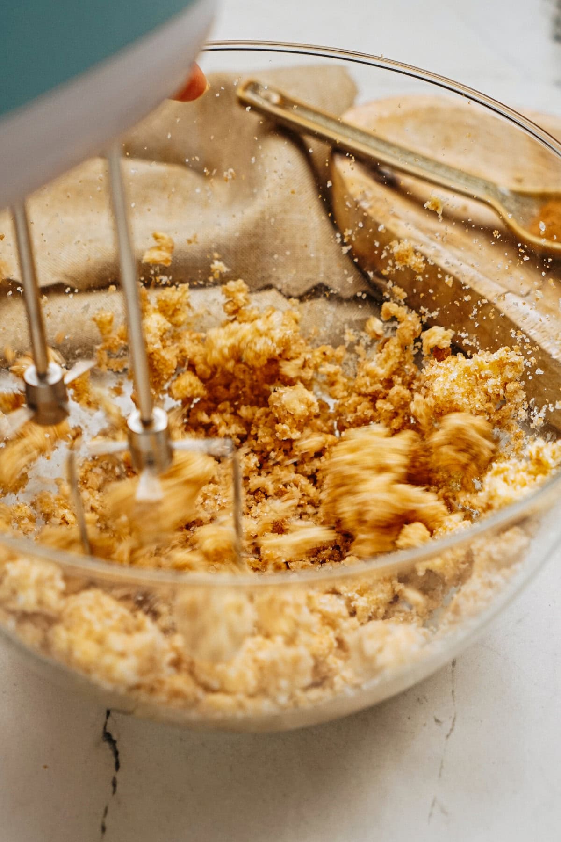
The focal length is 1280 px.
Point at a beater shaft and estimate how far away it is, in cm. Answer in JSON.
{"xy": [129, 290], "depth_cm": 39.3}
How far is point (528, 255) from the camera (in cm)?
54.2
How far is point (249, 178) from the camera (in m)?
0.588
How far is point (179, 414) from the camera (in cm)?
57.4
